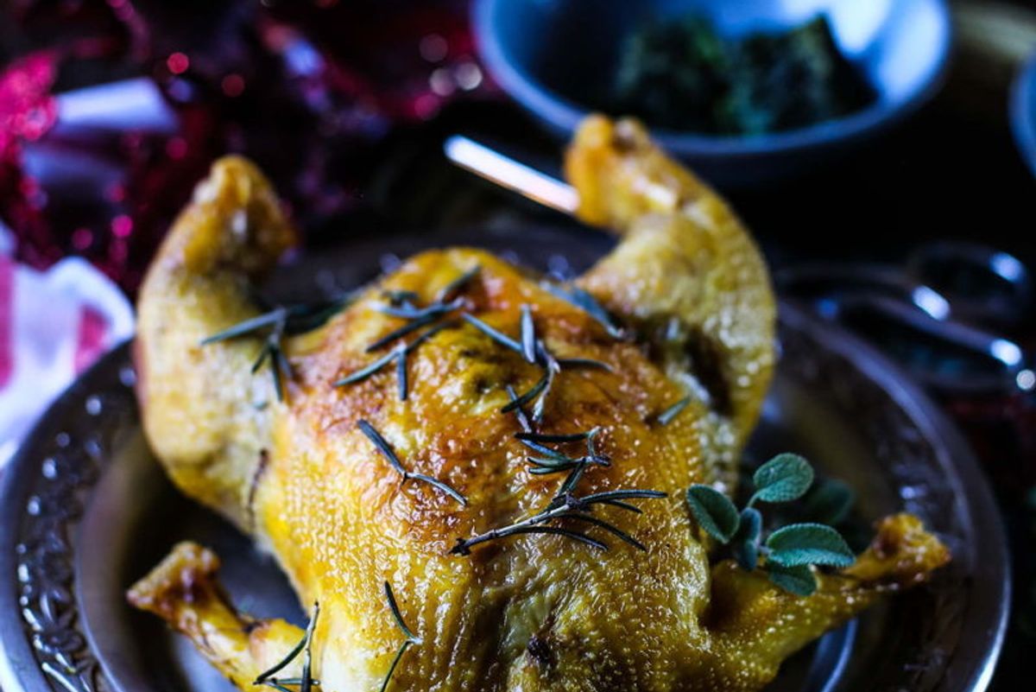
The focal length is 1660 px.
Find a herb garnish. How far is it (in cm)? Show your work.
Location: (565, 496)
Edge pixels: (451, 548), (661, 492)
Size in the image = √((661 - 451)² + (548 - 492)²) = 217 px
Actual size ≈ 5.8 cm
Distance from the camera = focal length · actual size / size in the image = 1660 · 5.8 / 217 = 44.4 cm
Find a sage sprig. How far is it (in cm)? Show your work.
Location: (782, 541)
Edge pixels: (693, 485), (846, 566)
Size in the image = √((846 - 693)² + (566 - 485)²) = 173 px
Actual size ≈ 4.9 cm
Distance from the camera = focal length · actual size / size in the image = 1660 · 4.9 / 173 = 47.0 cm
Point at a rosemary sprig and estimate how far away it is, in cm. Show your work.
Location: (559, 513)
Edge pixels: (450, 550), (663, 496)
Size in the image = √((663 - 450)² + (550 - 496)²) = 220 px
Actual size ≈ 5.8 cm
Distance from the camera = focal length · actual size / size in the image = 1660 · 5.8 / 220 = 43.8 cm
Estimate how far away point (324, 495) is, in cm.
47.3
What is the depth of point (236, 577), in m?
0.542
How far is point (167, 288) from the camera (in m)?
0.541
